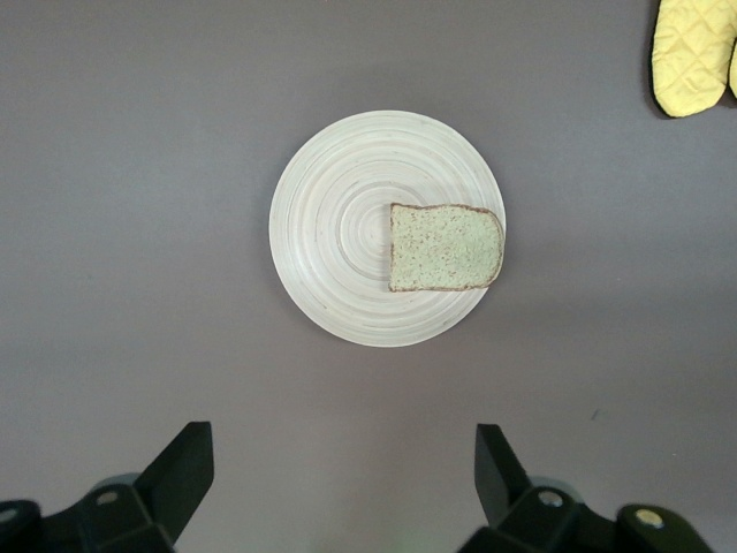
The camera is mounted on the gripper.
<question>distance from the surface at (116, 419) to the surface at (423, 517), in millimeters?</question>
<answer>479 millimeters</answer>
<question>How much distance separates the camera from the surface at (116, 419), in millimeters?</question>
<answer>649 millimeters</answer>
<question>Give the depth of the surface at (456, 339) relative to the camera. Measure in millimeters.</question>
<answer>636 millimeters</answer>
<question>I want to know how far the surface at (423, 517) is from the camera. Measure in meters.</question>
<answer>0.675 meters</answer>
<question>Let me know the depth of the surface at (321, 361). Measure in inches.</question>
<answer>25.2 inches</answer>
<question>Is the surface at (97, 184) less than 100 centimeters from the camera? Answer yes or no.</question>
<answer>yes</answer>
